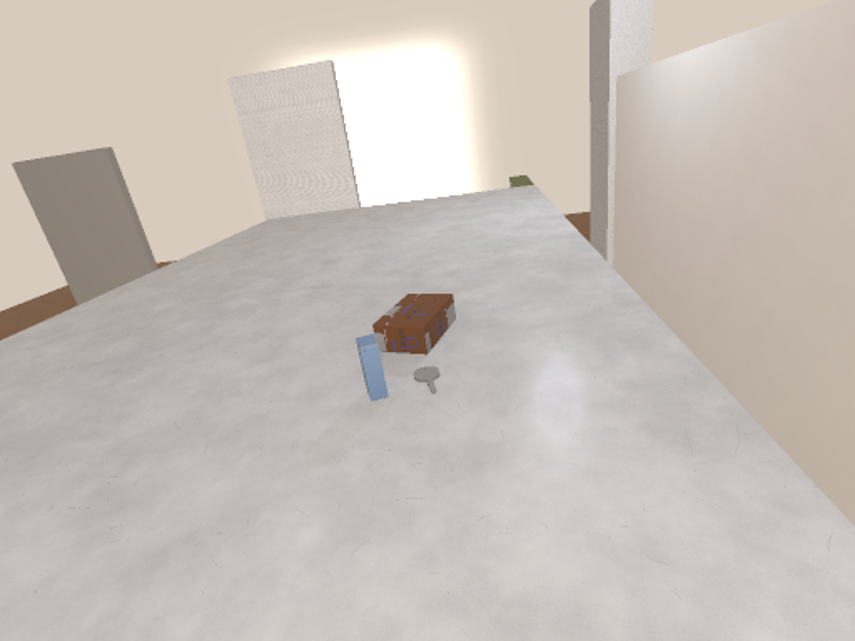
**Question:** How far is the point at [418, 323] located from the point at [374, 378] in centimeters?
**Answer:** 10 centimetres

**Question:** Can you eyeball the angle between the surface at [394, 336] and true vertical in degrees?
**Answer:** 0°

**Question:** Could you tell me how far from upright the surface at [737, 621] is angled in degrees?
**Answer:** 90°

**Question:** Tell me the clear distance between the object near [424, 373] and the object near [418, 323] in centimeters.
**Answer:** 3 centimetres

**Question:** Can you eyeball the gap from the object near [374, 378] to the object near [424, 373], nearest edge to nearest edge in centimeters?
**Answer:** 3 centimetres

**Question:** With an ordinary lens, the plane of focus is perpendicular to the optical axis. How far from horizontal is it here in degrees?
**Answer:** 68°

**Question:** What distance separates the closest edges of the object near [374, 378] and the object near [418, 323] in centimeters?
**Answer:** 7 centimetres

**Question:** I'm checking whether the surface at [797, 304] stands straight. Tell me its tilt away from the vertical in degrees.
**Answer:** 0°

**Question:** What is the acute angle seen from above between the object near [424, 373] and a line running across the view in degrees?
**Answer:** 79°

